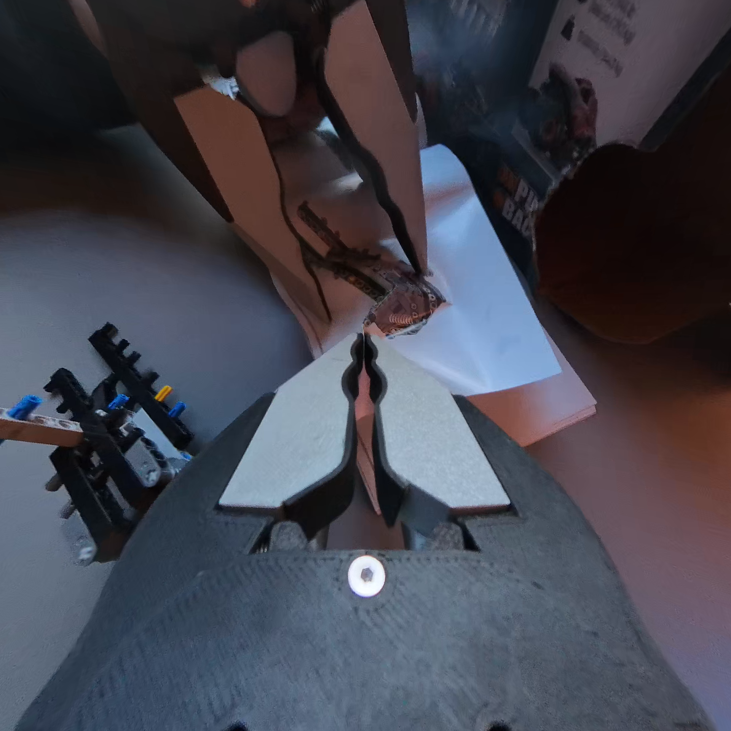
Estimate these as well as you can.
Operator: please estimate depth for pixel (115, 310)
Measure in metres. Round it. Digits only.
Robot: 0.22
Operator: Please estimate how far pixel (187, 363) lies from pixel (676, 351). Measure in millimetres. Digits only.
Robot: 286
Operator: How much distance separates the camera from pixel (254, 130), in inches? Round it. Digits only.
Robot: 5
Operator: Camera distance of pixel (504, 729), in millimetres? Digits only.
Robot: 37
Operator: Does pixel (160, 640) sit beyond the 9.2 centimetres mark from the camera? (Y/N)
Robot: N
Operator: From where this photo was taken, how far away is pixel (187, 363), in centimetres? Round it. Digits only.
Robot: 20
